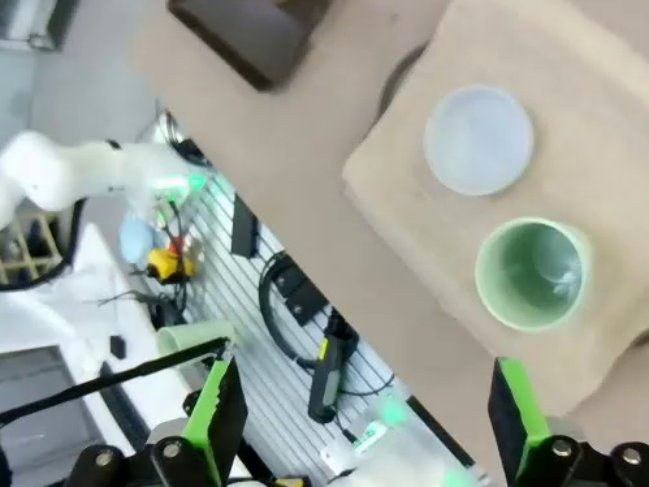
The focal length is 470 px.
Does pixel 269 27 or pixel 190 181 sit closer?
pixel 269 27

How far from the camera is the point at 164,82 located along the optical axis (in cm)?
86.9

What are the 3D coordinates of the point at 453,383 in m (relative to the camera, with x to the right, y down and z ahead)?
(0.158, 0.173, 0.550)

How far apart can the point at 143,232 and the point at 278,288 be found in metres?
0.439

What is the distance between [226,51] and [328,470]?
0.808 metres

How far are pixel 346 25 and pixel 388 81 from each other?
0.135 meters

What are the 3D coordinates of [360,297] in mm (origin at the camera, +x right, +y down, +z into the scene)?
(48, 72, 624)

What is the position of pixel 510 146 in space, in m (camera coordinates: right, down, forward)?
(0.185, -0.098, 0.441)

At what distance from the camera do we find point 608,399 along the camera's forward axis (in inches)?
17.09

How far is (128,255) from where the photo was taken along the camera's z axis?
1.144 metres

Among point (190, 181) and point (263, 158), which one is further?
point (190, 181)

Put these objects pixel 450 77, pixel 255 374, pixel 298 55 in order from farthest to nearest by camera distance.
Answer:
pixel 255 374, pixel 298 55, pixel 450 77

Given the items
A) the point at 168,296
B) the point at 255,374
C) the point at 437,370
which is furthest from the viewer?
the point at 168,296

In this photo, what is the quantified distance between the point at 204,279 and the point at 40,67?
3.802m

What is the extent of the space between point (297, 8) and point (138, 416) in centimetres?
109.0

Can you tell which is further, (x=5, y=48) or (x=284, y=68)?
(x=5, y=48)

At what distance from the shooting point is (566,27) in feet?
1.403

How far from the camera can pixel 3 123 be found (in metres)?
3.614

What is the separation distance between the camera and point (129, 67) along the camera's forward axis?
254.1 centimetres

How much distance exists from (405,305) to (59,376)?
3151mm

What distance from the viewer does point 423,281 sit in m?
0.568

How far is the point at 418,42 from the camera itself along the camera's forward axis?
54.4 cm

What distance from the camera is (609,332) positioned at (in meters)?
0.422
